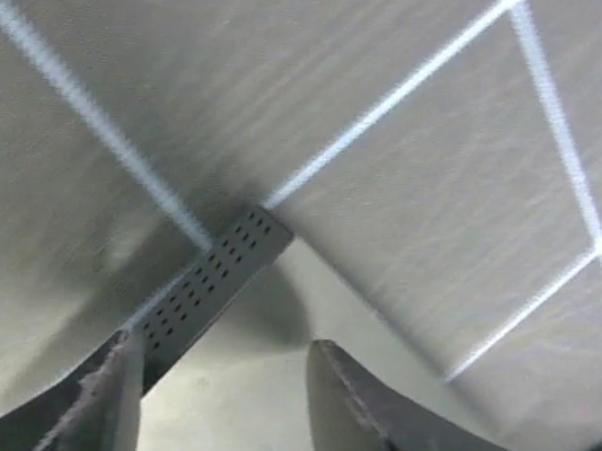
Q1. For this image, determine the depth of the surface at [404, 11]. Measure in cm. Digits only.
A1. 16.9

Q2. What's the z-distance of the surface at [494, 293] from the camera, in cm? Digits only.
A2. 22.1

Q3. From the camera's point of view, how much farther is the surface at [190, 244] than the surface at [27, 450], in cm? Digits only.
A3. 8.9

